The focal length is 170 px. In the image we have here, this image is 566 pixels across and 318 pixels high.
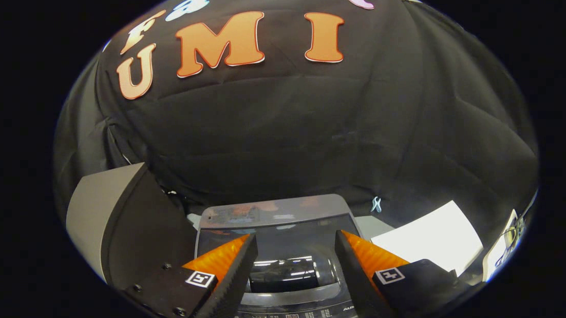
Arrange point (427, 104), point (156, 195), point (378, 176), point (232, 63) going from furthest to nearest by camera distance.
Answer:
point (378, 176), point (427, 104), point (232, 63), point (156, 195)

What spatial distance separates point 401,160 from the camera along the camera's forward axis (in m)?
0.85

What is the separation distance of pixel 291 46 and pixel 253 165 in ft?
2.17

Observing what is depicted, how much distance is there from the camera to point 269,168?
859 millimetres

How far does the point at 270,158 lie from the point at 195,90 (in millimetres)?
518

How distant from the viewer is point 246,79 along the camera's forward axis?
1.850ft

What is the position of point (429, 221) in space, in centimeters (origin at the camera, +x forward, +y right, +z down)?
(45.4, 64.4, 31.0)

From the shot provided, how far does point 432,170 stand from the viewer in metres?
0.69

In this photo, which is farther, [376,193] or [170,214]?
[376,193]

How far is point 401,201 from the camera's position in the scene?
93.4cm

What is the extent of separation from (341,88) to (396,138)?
1.580 feet

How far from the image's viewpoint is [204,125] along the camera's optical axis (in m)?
0.66

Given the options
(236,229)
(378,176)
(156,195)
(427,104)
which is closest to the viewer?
(156,195)

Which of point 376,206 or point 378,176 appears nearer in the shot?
point 378,176

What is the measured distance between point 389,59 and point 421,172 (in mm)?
788

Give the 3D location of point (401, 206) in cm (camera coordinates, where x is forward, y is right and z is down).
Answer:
(93.9, 87.4, 39.5)

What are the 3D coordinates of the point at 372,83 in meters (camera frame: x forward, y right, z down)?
(0.613, 0.408, -0.418)

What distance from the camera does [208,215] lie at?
0.36 metres

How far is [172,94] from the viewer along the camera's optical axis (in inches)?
20.97

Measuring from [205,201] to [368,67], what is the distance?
4.437ft

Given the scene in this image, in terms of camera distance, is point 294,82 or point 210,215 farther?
point 294,82

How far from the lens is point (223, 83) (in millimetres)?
556

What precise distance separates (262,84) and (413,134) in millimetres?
869
